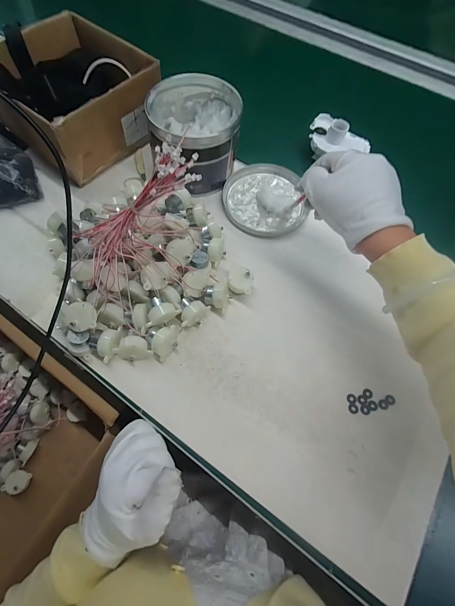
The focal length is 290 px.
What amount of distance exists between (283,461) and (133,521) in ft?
0.51

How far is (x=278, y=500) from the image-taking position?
300mm

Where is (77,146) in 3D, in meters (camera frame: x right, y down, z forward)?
(-0.207, -0.215, 0.376)

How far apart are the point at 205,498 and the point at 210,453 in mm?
182

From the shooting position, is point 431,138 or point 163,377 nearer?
point 163,377

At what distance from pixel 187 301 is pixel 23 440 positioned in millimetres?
382

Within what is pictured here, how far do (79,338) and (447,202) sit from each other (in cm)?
78.9

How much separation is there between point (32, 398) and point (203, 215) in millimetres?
416

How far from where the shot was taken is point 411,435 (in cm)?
34.1

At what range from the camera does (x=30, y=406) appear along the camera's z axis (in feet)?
1.52

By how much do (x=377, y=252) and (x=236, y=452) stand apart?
0.25 meters

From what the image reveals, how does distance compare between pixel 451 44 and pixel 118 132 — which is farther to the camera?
pixel 451 44

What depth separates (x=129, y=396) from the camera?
1.049 ft

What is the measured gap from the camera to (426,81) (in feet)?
2.02

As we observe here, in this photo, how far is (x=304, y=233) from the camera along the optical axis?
16.93 inches

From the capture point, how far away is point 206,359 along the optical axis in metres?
0.35

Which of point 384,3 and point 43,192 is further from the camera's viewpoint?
point 384,3

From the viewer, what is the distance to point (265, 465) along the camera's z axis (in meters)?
0.31

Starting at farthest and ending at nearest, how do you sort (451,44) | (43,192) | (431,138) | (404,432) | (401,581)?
(451,44) > (431,138) > (43,192) > (404,432) > (401,581)

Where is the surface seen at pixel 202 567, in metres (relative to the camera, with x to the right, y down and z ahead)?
(-0.026, 0.251, 0.284)

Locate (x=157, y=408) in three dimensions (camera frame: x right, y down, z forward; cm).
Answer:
(-7.9, 11.7, 32.2)

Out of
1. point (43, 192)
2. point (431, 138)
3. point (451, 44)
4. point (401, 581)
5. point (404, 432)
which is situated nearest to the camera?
point (401, 581)

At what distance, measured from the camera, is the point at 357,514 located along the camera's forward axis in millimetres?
307
